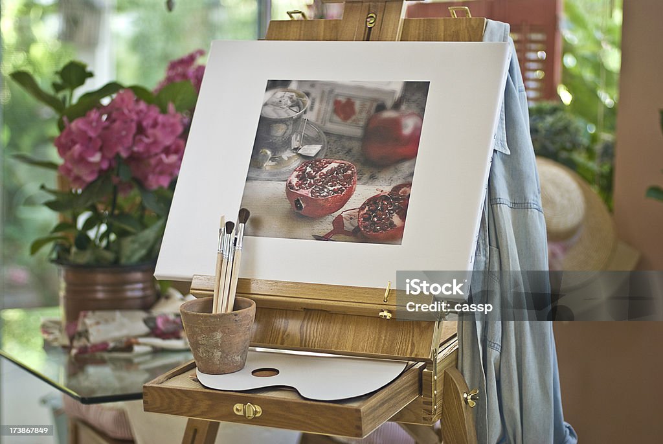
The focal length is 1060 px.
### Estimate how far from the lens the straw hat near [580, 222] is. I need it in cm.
Maybe 275 centimetres.

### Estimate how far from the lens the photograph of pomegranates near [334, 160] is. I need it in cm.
Maybe 166 centimetres.

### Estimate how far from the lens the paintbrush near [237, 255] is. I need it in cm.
Maybe 159 centimetres.

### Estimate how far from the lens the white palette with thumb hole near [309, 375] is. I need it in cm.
Maybe 154 centimetres.

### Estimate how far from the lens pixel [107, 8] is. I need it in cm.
Maybe 357 centimetres.

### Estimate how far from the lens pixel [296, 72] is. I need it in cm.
Maybe 172 centimetres.

